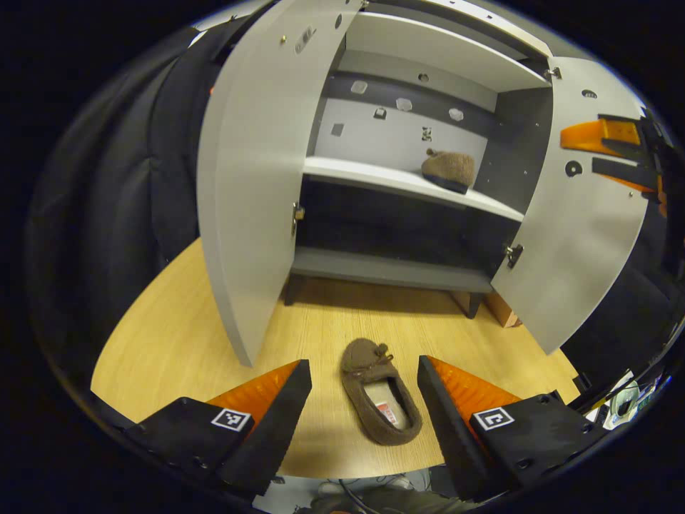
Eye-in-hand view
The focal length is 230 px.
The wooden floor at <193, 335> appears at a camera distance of 350 mm.
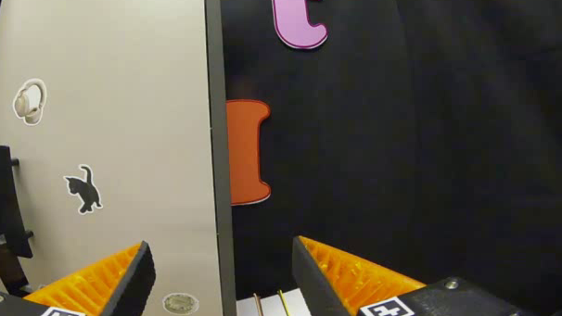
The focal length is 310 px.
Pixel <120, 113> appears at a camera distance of 258 mm.
